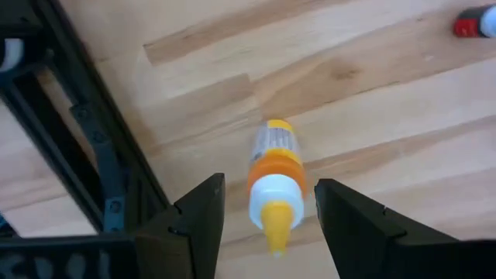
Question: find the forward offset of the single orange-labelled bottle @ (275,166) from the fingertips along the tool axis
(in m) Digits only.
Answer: 0.019

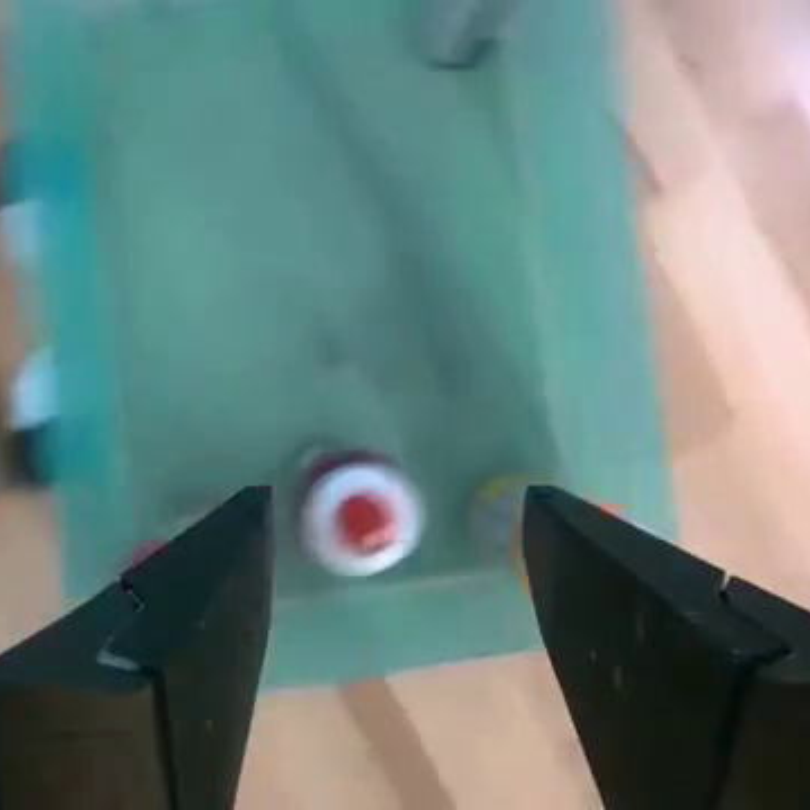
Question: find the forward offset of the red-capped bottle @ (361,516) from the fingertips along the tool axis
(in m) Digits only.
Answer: 0.065

